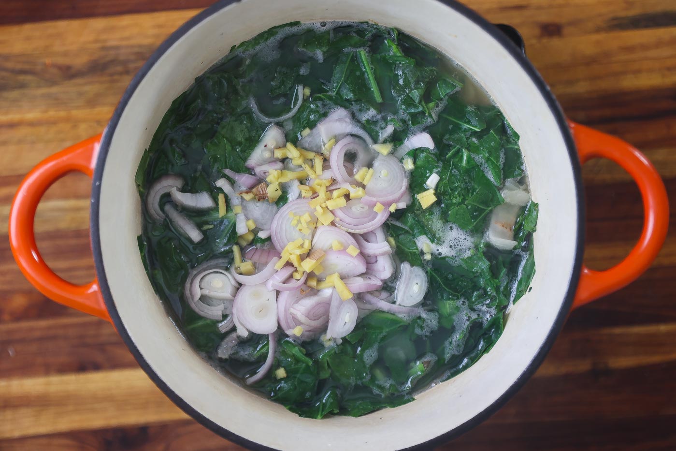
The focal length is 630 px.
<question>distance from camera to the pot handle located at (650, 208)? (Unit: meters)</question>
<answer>0.322 m</answer>
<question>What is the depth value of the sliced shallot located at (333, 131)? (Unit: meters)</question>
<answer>0.389 m</answer>
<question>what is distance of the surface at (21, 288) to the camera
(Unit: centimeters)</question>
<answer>39.6 cm</answer>
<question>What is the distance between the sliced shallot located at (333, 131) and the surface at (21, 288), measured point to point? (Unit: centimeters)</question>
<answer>22.1 cm</answer>
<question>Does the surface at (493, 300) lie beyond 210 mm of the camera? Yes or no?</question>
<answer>Yes</answer>
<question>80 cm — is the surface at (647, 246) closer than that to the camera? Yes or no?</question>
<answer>Yes</answer>
